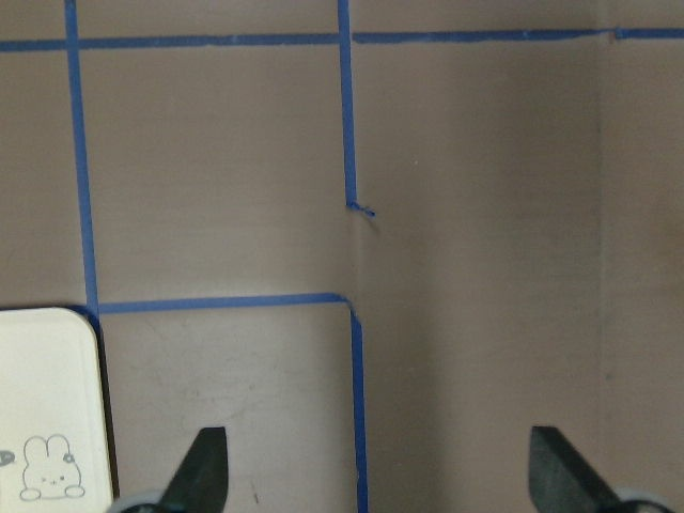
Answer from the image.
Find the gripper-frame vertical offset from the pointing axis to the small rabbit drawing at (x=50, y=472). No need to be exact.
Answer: Down: 7 inches.
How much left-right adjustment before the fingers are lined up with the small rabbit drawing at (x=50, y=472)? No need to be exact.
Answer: Left: 11 inches.
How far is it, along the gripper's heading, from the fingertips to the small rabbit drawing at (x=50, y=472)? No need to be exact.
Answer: ~11 inches.
